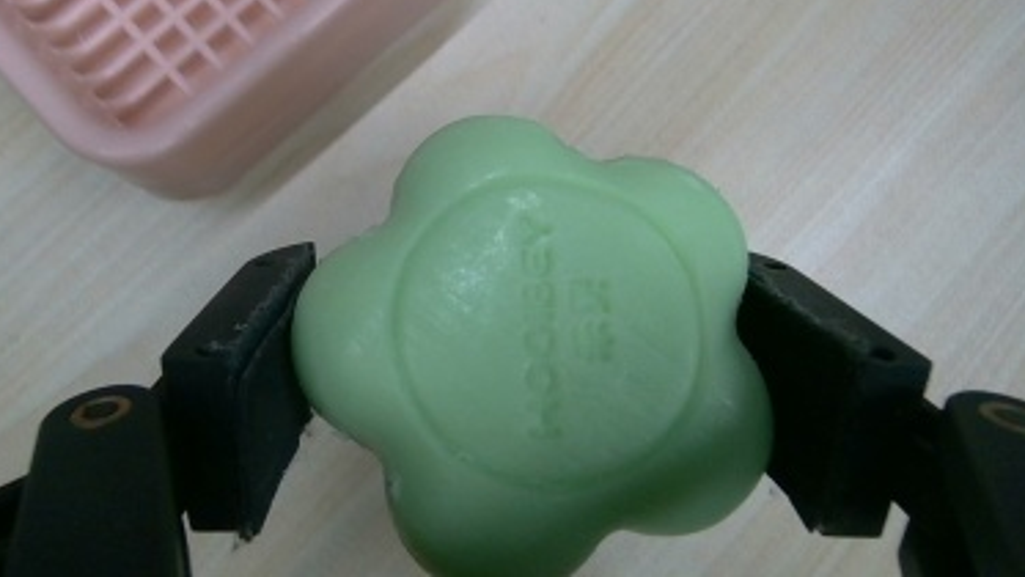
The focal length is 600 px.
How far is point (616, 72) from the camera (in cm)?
16.7
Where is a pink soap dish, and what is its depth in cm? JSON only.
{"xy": [174, 31], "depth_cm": 14.8}
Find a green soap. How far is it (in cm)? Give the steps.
Position in the image: (520, 353)
Edges: (300, 377), (736, 314)
Span in the image = √((736 − 300)² + (377 − 314)²) = 441 px
Actual span ≈ 5.6 cm
Depth = focal length × actual span / span in the image = 600 × 5.6 / 441 = 7.6 cm
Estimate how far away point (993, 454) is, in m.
0.058
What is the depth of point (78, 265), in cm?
15.6
